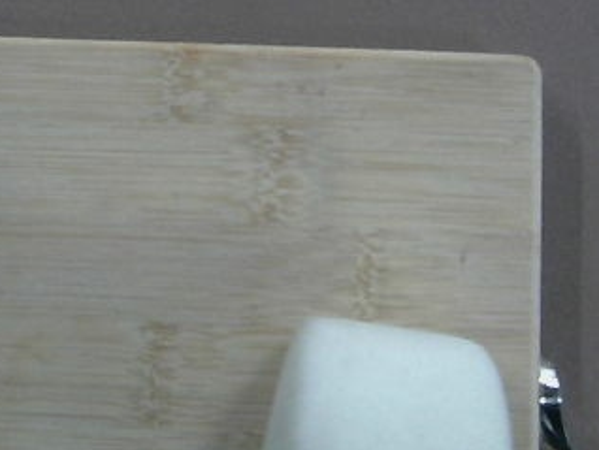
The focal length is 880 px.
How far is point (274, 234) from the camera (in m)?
0.17
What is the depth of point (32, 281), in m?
0.17
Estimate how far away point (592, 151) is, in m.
0.18
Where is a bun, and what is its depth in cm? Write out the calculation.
Pixel: (385, 449)
Opposite edges: (266, 437), (513, 437)
Span in pixels = 513 - 266 = 247 px
Actual span ≈ 3.8 cm
Depth = focal length × actual span / span in pixels = 880 × 3.8 / 247 = 13.5 cm
